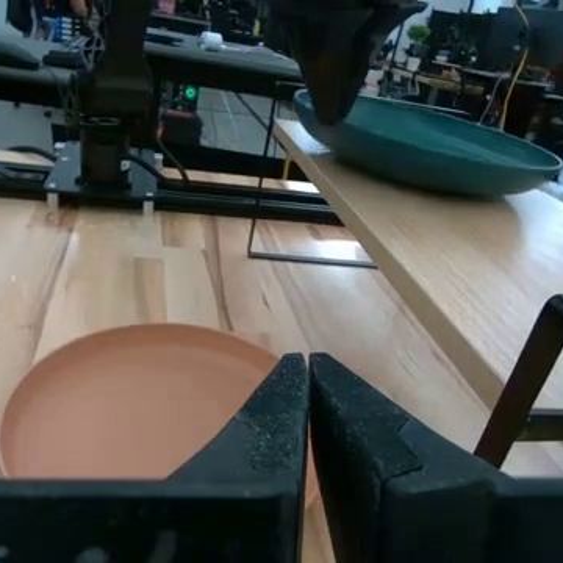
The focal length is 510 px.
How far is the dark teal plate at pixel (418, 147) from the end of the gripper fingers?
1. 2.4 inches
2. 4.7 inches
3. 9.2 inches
3.
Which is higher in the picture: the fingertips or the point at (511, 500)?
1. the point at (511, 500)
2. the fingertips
2.
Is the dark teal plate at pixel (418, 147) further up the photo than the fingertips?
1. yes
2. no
1.
